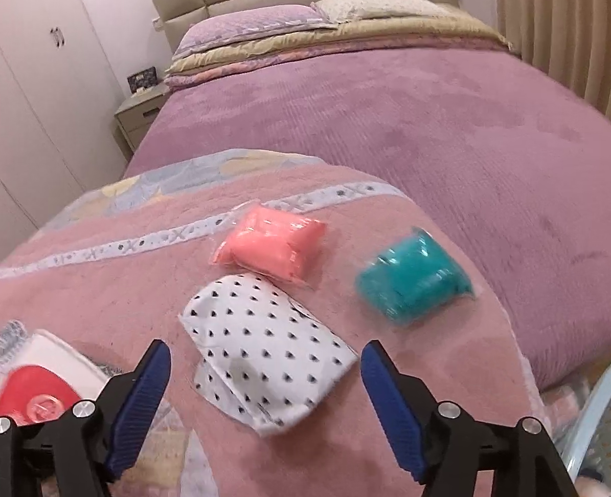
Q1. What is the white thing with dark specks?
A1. It looks like a flat paper bag or folded piece printed with small dark hearts.

Q2. I'd like the distance from the camera to the purple bed seen at (397,115).
A2. About 0.703 meters

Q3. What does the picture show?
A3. A gripper is poised above a few small items on a pink cloth-covered surface in a bedroom.

Q4. Next: depth of the pink packet seen at (274,245) minus depth of the teal packet seen at (415,281).
A4. About 0.030 meters

Q5. From the camera's point of view, which is nearer: the white heart-dotted paper bag seen at (269,361) or the spot at pixel (94,141)?
A5. The white heart-dotted paper bag seen at (269,361)

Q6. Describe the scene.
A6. A gripper with two blue-padded fingers reaches over a pink surface holding several small items, including shiny packets and a patterned white piece. Behind it is a bedroom with a large bed, pillows, a bedside table and pale wardrobe doors.

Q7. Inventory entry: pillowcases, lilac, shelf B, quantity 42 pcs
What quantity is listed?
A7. 42 pcs

